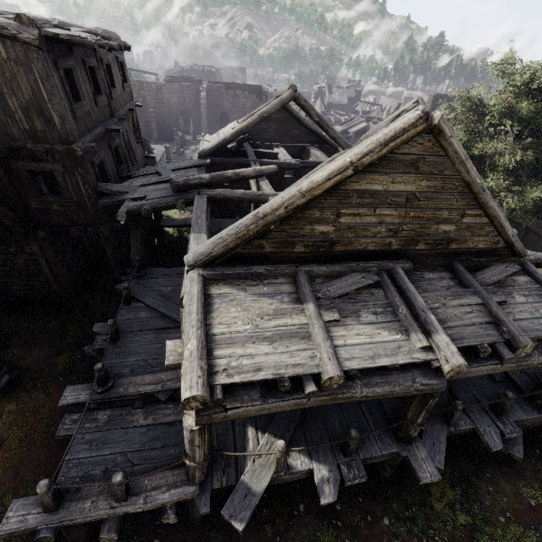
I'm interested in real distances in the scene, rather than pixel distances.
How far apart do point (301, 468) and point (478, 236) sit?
21.9ft

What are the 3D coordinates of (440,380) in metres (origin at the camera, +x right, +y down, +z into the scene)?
(3.12, 2.02, 4.98)

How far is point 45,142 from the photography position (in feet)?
26.8

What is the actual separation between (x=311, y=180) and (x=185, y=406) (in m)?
4.31

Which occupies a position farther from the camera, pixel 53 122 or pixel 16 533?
pixel 53 122

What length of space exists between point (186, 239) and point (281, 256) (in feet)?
42.0

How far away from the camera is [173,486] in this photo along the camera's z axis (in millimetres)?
5055

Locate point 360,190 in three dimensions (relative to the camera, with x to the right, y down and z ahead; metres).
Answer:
(1.75, -1.58, 5.30)

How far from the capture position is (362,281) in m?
5.74

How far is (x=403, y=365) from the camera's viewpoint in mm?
5051

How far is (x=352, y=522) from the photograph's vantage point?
6.32 meters

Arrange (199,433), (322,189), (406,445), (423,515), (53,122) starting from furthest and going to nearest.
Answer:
(53,122) > (423,515) > (406,445) > (322,189) > (199,433)

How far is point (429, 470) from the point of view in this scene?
568cm

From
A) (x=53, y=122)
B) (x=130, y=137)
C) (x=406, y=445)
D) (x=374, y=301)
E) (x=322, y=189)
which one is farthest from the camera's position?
(x=130, y=137)

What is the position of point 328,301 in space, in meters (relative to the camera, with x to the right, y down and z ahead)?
(1.16, 0.61, 5.52)

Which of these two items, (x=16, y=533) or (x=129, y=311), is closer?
(x=16, y=533)

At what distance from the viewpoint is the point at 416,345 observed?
502 cm

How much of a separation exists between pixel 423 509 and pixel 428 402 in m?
3.43

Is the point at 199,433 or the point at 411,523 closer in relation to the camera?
the point at 199,433

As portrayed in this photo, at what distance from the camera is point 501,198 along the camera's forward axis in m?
13.8

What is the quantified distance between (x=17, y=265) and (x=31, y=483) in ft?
24.0

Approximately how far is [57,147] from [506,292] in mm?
12947

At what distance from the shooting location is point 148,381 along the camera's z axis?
6.71 meters
